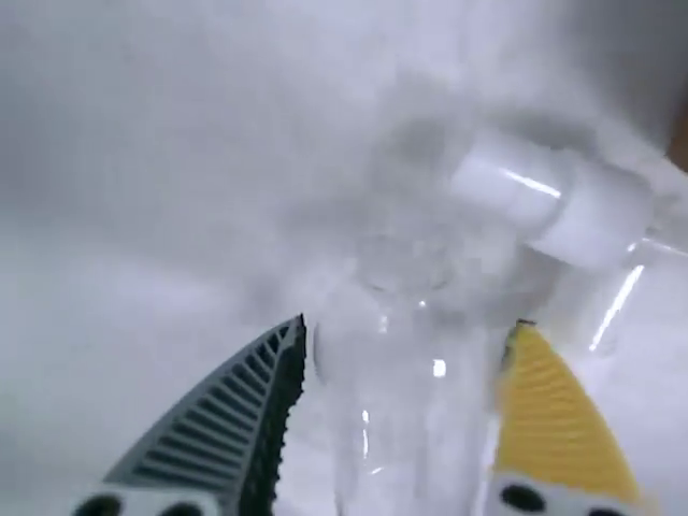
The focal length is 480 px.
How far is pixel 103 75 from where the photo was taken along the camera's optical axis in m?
0.11

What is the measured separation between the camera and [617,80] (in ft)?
0.35

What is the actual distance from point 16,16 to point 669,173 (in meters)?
0.15

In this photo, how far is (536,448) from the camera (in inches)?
3.48

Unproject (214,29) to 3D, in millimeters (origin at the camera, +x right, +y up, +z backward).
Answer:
(-28, 49, -103)

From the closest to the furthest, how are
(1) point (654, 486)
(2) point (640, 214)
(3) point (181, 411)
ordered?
1. (3) point (181, 411)
2. (2) point (640, 214)
3. (1) point (654, 486)

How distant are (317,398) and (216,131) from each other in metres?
0.09

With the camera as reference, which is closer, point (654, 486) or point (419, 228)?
point (419, 228)

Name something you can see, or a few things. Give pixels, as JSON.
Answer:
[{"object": "clear bottle", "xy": [414, 356]}]

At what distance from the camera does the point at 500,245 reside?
129 mm

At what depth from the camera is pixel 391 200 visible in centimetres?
12.3

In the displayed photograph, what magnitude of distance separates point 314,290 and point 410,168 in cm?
4.3

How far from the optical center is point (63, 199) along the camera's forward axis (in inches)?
4.84

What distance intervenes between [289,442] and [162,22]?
13.3 cm

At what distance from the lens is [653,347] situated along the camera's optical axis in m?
0.15

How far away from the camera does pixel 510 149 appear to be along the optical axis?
0.12 meters

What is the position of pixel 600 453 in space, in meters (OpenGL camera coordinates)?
(0.045, -0.034, -0.086)

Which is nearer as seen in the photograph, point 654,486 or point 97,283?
point 97,283
